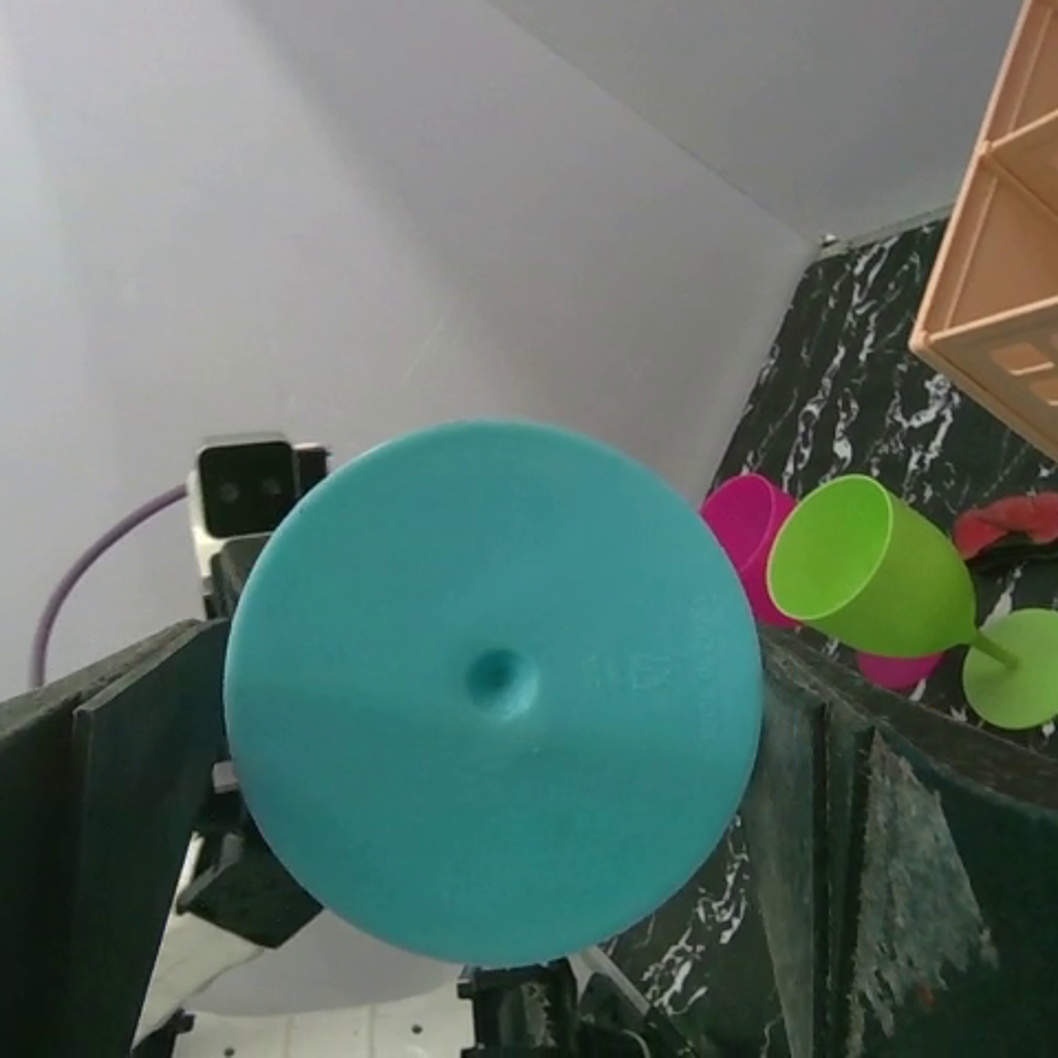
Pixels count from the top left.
<question>When swapping the magenta cup at pixel (x=748, y=508) and the green cup at pixel (x=915, y=585), which object travels toward the right of the frame: the magenta cup at pixel (x=748, y=508) or the green cup at pixel (x=915, y=585)?</question>
<answer>the magenta cup</answer>
<question>If a push sent the green cup at pixel (x=915, y=585) sliding away from the magenta cup at pixel (x=748, y=508), which direction would it head from the camera's viewpoint, right or left?</question>
<answer>right</answer>
